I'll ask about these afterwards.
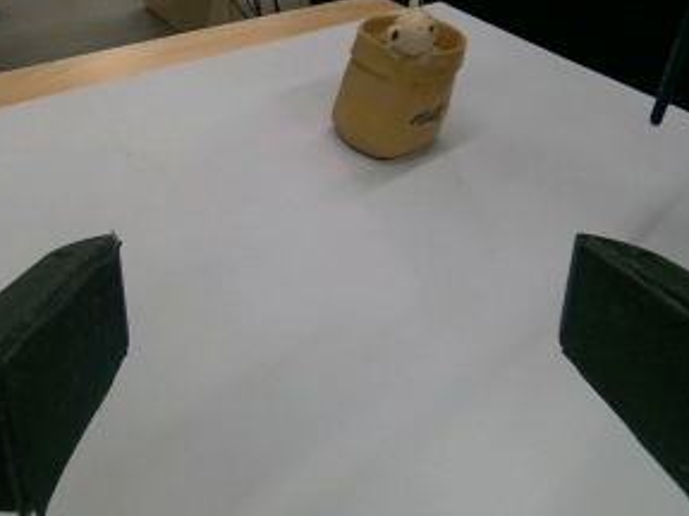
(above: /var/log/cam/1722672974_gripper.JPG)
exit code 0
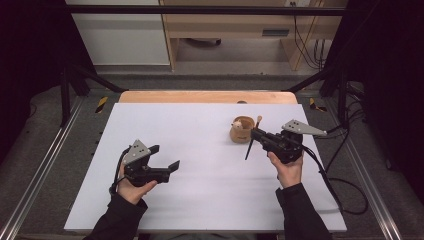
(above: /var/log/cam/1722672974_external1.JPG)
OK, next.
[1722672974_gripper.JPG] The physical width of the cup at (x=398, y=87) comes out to 0.074 m.
